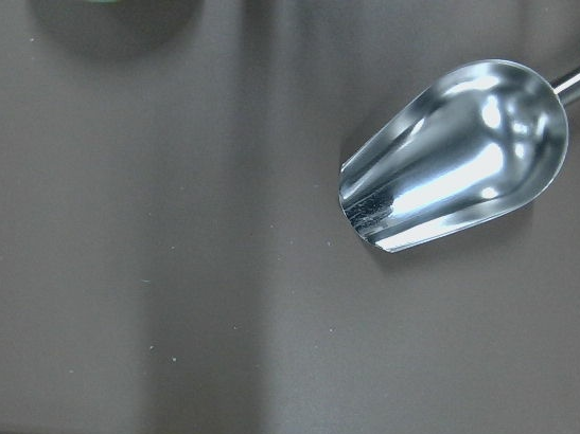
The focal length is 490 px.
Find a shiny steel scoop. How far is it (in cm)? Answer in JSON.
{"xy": [475, 147], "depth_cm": 33.1}
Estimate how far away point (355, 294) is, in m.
0.360
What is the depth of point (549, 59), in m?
0.350
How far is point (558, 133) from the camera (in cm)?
31.1
